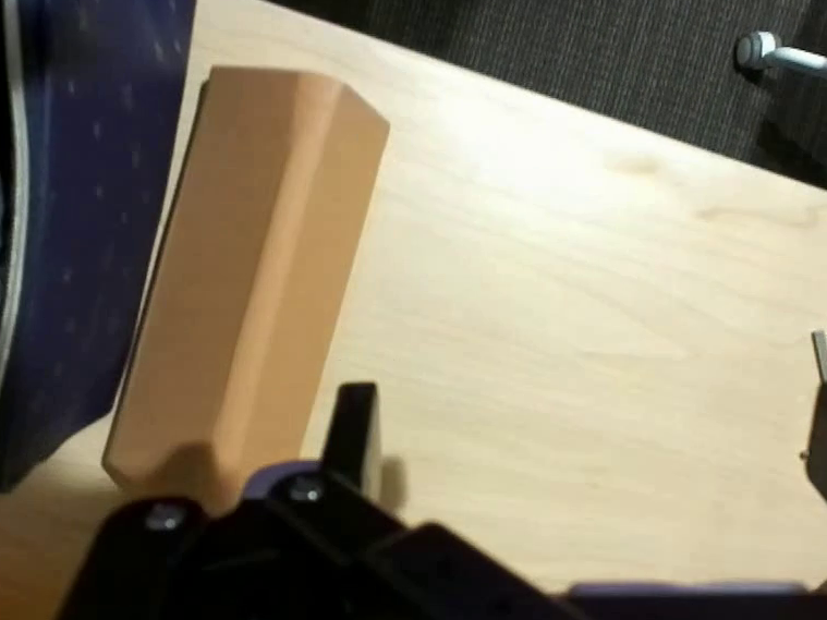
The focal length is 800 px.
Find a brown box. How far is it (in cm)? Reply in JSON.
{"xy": [288, 140], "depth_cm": 26.6}
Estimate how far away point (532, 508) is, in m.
0.361
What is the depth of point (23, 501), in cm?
32.3
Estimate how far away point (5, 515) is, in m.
0.322
